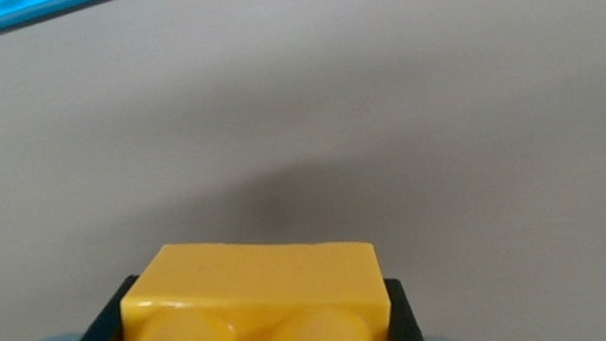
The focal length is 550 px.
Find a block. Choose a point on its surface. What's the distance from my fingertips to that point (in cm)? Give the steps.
Where the fingertips would meet: at (263, 301), depth ~ 16.4 cm
Block: at (247, 334), depth ~ 12.3 cm
Ahead = object depth - fingertip depth = 12.3 - 16.4 = -4.1 cm
Right of the fingertips ~ -0.1 cm
Down from the fingertips ~ -0.8 cm
Total distance = sqrt(ahead**2 + right**2 + down**2) = sqrt((-4.1)**2 + (-0.1)**2 + (-0.8)**2) = 4.2 cm
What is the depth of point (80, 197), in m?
0.295
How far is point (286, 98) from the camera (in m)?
0.293
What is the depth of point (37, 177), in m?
0.292
